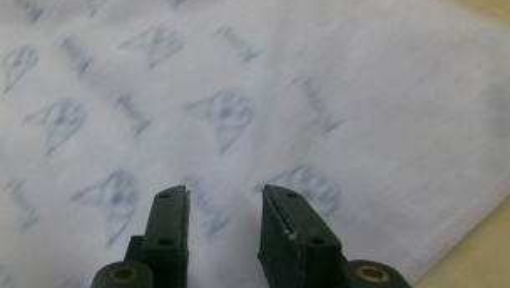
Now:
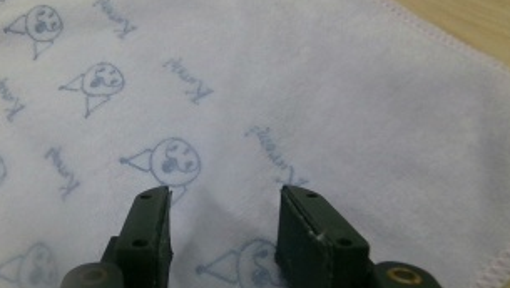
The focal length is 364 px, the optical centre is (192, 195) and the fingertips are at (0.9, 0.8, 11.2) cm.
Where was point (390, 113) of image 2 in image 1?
[410, 69]
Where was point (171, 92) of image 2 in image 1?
[223, 53]
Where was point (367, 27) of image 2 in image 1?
[389, 0]
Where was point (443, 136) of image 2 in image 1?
[455, 85]
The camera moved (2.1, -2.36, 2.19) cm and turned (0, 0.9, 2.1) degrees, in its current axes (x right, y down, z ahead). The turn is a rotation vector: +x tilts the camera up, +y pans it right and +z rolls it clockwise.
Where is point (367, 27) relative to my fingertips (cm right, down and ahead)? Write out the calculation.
Match in image 1: (389, 0)
Lens distortion: small
Without the rotation = (389, 0) rotated by (0, -0.9, -2.1) degrees = (374, -5)
Parallax in y = -5 − 27 = -32 px
Pixels from centre = -5 − 195 = -200 px
Depth = (focal length × move down − pixels from centre × move ahead) / parallax = (364 × (-2.36) − (-200) × 2.19) / (-32) = (-859.04 − (-438)) / (-32) = -421.04 / (-32) = 13.2 cm
Right of the camera = (x − centre x) × depth / focal length = (367 − 192) × 13.2 / 364 = 6.3 cm
Down from the camera = (y − centre y) × depth / focal length = (27 − 195) × 13.2 / 364 = -6.1 cm
Offset = (right, down, depth) − fingertips = (6.3, -6.1, 13.2) − (0.9, 0.8, 11.2) = (5.4, -6.9, 2.0) cm
Would closing now pinch that exact spot? no
